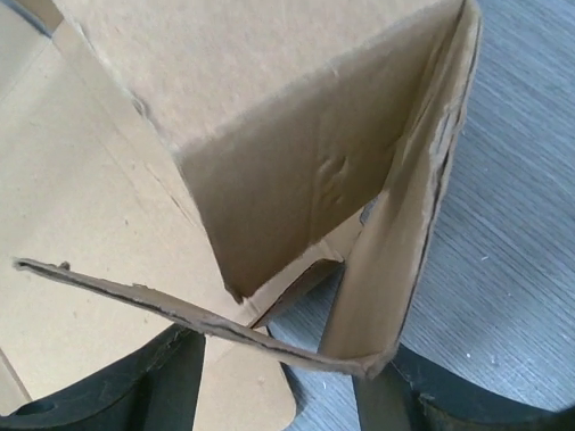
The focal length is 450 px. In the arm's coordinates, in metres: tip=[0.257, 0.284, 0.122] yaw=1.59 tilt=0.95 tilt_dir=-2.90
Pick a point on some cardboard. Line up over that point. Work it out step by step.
Cardboard: pixel (42, 165)
Spot straight below the gripper: (331, 308)
Error right in the image ~ -0.207 m
Error up in the image ~ 0.099 m
Image right, in the arm's axes = (cos(yaw), sin(yaw)) = (cos(1.59), sin(1.59)) = (-0.019, 1.000)
Image up, in the arm's axes = (-sin(yaw), cos(yaw)) = (-1.000, -0.019)
Move = error right * image right + error up * image up = -0.207 * (-0.019, 1.000) + 0.099 * (-1.000, -0.019) = (-0.095, -0.209) m
New position = tip + move = (0.257, 0.284) + (-0.095, -0.209) = (0.162, 0.075) m
Distance to move = sqrt((-0.095)**2 + (-0.209)**2) = 0.230 m
Already lined up (within 0.02 m)? 0.230 >= 0.02, so no
